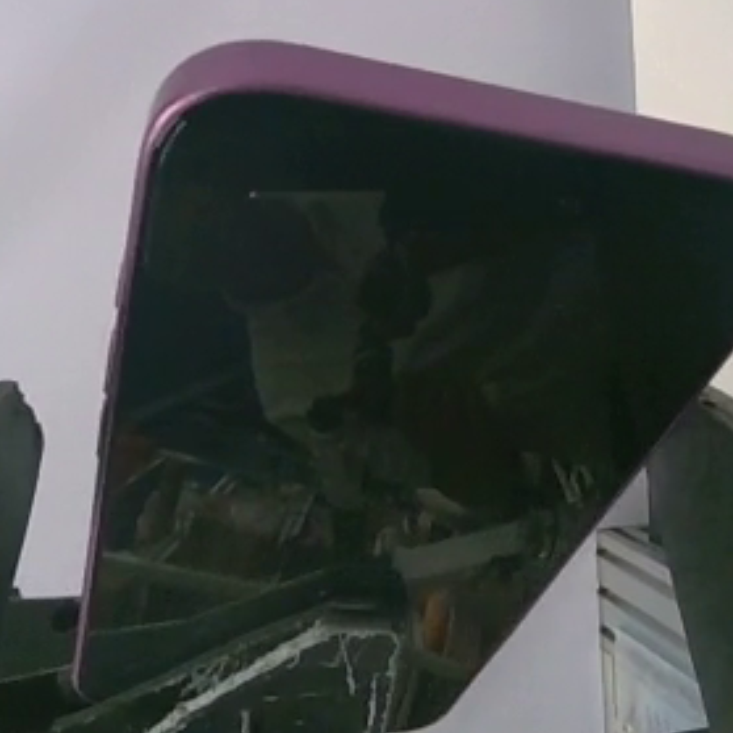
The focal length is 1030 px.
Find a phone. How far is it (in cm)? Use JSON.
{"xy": [424, 303], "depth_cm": 11.7}
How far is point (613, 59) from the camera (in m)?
0.703
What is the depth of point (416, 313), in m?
0.118
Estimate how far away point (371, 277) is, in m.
0.114
